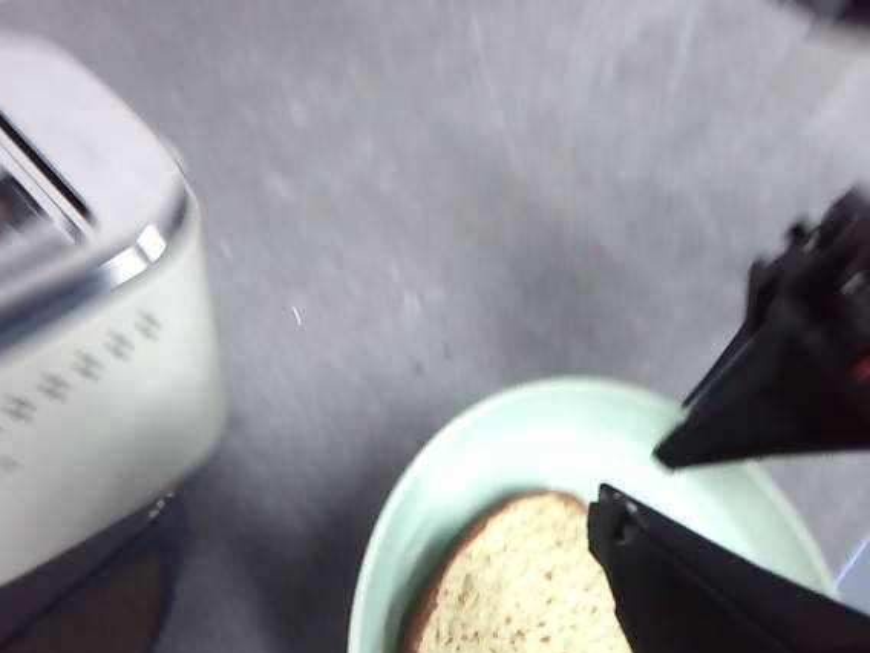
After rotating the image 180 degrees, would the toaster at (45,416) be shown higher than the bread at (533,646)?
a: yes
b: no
b
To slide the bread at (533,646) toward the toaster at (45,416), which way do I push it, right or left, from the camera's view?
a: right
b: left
b
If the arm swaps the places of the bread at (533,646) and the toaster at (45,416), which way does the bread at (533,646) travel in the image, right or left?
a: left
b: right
a
